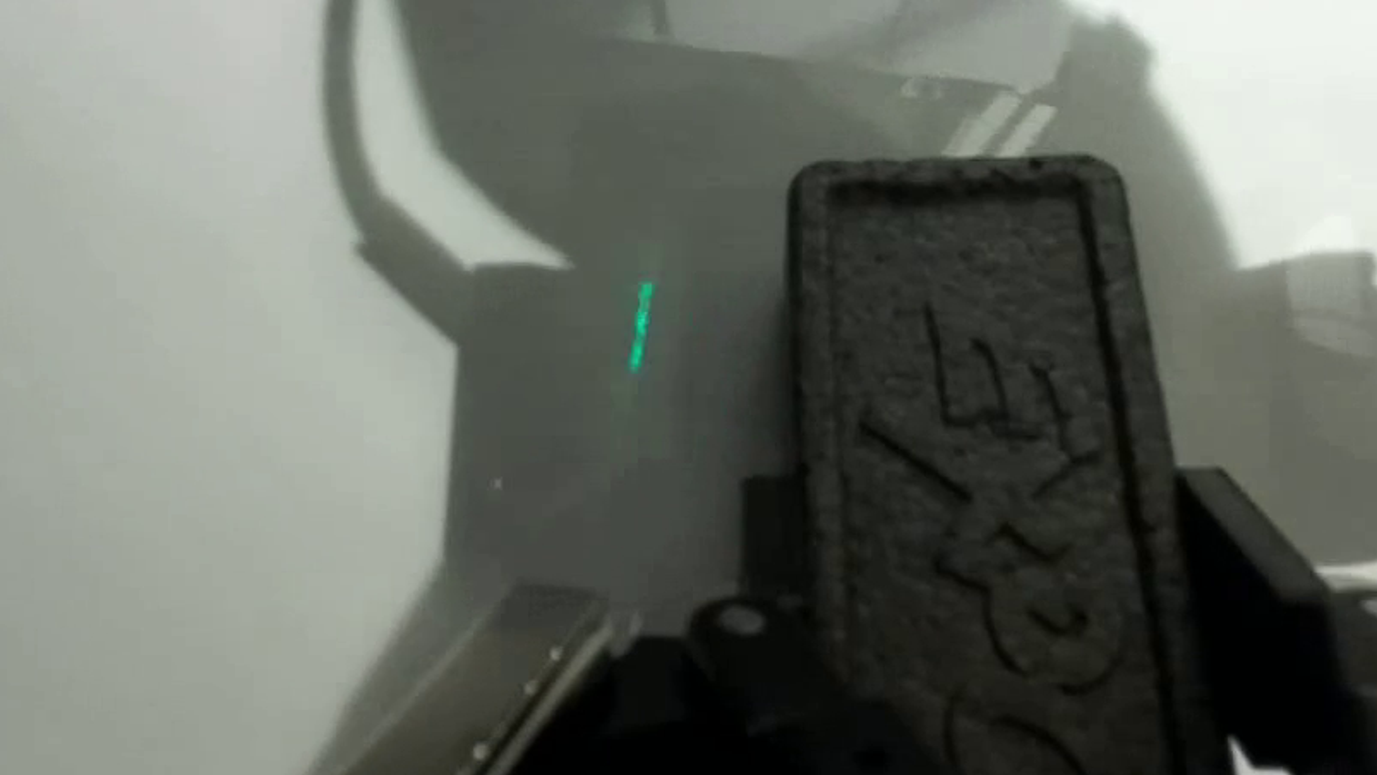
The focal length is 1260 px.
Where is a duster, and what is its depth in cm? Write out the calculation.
Location: (973, 336)
Edges: (808, 529), (1171, 461)
Size in pixels = sqrt((1171 - 808)**2 + (529 - 461)**2) = 369 px
Physical size ~ 4.3 cm
Distance = focal length * physical size / size in pixels = 1260 * 4.3 / 369 = 14.7 cm
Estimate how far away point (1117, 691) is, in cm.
13.5
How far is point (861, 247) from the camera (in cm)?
15.9
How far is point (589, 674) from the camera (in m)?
0.114
